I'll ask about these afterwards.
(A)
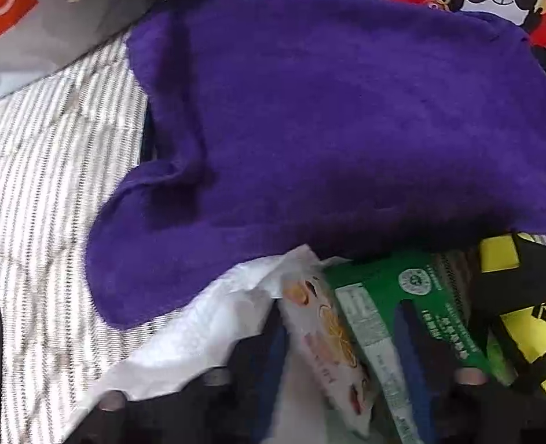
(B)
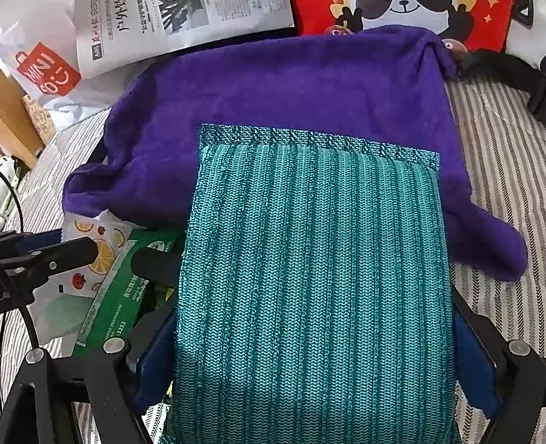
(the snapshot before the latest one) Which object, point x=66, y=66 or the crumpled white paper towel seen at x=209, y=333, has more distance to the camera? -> Point x=66, y=66.
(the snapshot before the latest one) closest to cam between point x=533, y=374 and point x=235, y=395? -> Point x=235, y=395.
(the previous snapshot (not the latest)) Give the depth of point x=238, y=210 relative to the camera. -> 7.2 inches.
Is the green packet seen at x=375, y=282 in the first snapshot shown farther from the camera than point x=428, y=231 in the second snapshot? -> Yes.
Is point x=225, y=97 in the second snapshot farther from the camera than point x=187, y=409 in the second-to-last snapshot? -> Yes.
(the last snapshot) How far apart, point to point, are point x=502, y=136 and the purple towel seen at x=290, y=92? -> 7.9 inches.
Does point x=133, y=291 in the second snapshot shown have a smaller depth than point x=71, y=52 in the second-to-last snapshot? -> Yes.
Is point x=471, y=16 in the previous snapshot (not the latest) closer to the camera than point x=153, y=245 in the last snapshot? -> No.
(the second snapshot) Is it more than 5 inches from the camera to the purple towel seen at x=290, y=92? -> Yes.
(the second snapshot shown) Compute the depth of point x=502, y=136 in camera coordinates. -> 8.0 inches.
